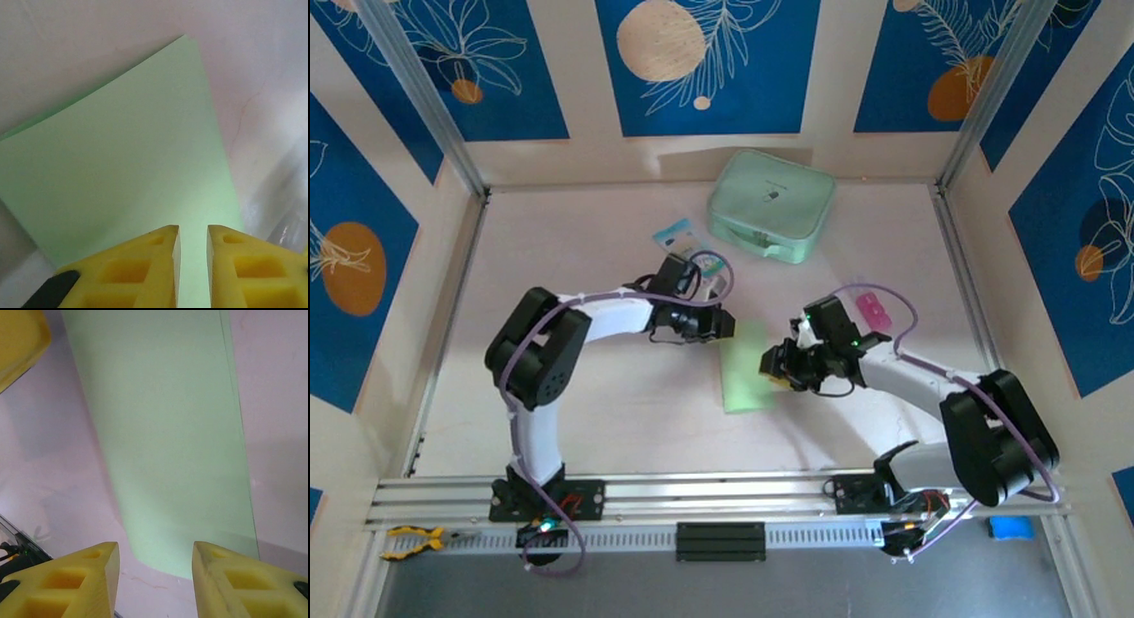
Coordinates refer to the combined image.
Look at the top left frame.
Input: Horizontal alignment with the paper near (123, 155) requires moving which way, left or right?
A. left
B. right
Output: A. left
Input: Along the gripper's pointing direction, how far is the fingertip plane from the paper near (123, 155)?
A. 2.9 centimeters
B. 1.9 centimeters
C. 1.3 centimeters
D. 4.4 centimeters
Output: A. 2.9 centimeters
